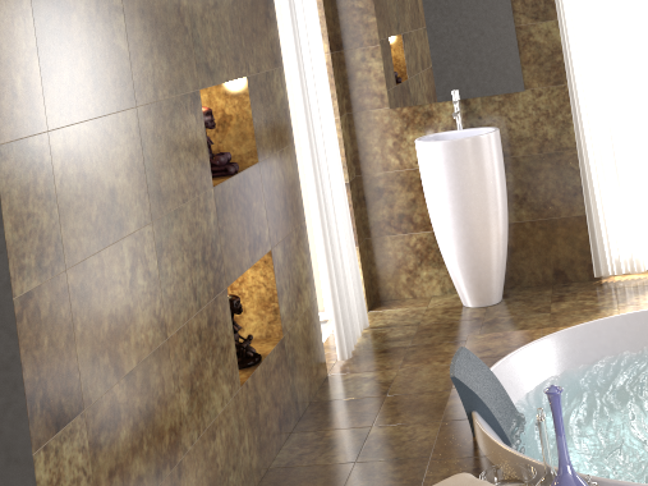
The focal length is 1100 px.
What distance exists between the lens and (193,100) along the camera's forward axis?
3.95m

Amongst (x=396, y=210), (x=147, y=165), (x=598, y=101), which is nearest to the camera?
(x=147, y=165)

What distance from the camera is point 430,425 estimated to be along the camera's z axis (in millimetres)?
4604

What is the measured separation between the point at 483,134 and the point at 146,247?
2.77 m

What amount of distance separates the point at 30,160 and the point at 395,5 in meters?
3.68

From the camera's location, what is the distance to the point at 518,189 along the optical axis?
20.4ft

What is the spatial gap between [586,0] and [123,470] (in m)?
3.80

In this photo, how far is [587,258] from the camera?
245 inches

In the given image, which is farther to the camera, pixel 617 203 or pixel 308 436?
pixel 617 203

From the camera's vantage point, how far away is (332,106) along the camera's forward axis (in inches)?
242

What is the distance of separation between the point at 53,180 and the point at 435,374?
2647 millimetres

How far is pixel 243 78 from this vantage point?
4.58 metres

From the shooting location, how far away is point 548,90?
6062 mm

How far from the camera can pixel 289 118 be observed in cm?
515

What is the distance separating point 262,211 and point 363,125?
1839 mm

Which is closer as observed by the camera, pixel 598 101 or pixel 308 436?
pixel 308 436

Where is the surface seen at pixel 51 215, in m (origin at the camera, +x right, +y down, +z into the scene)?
(-0.69, -0.07, 2.91)

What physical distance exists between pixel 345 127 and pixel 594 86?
4.59 ft

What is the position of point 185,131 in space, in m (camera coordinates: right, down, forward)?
(-0.48, -0.38, 3.86)

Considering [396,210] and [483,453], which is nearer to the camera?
[483,453]

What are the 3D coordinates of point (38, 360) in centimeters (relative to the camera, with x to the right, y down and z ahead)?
(-68, 26, 282)

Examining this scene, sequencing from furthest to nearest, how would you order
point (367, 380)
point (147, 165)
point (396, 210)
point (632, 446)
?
1. point (396, 210)
2. point (367, 380)
3. point (632, 446)
4. point (147, 165)

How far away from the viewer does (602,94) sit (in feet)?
19.7
